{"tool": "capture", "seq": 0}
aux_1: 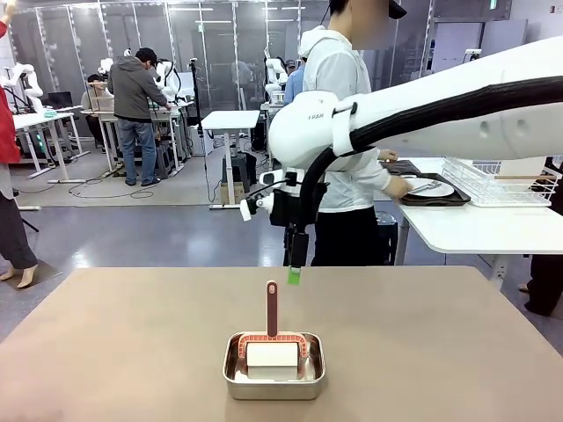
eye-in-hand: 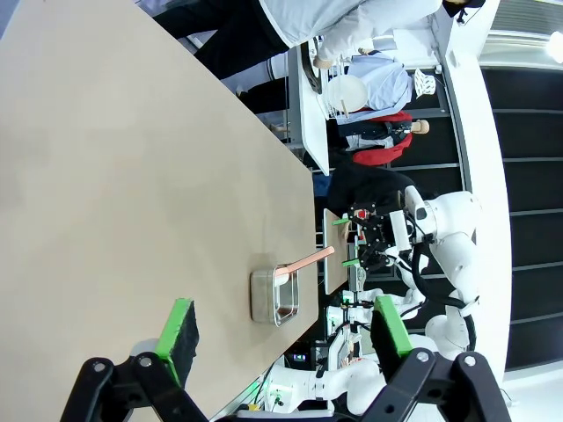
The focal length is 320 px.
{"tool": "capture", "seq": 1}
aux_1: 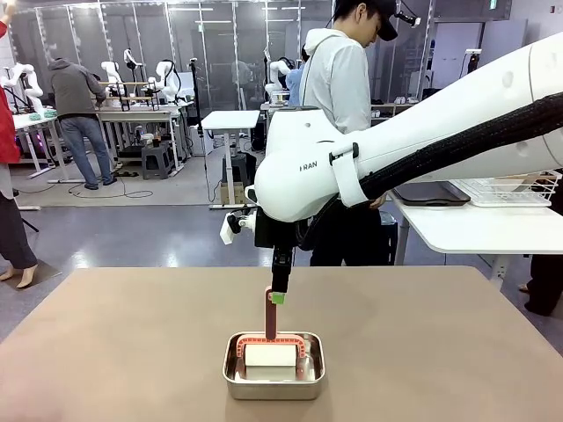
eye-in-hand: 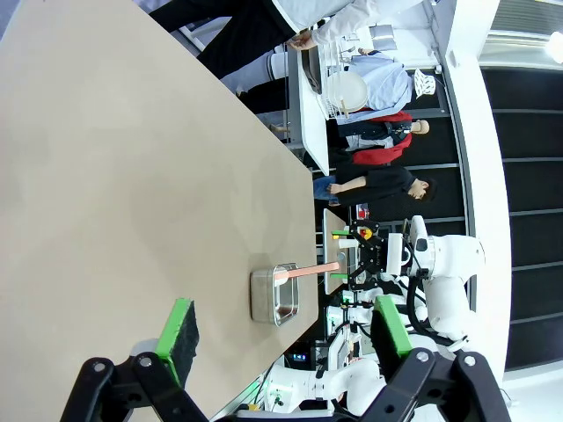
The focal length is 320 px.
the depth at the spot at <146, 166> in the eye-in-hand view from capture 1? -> 368 millimetres or so.
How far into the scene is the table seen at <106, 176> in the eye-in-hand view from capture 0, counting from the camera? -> I'd estimate 305 millimetres.
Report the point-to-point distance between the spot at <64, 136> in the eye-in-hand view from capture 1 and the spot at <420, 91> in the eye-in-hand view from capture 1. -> They're about 2545 millimetres apart.
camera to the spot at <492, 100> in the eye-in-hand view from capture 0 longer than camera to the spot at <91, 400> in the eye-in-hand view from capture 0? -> Yes.
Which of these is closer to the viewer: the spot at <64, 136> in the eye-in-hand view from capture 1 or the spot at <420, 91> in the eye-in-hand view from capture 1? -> The spot at <64, 136> in the eye-in-hand view from capture 1, I think.
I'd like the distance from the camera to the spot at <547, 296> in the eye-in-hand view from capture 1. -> The spot at <547, 296> in the eye-in-hand view from capture 1 sits about 3402 millimetres away.
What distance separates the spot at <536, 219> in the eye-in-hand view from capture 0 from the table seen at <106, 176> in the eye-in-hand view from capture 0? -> Somewhere around 5119 millimetres.
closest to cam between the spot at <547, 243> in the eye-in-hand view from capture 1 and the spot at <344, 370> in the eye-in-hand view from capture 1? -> It's the spot at <344, 370> in the eye-in-hand view from capture 1.
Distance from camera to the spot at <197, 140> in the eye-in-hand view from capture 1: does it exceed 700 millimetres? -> No.
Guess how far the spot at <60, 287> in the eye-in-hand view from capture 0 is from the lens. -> Depth: 238 millimetres.
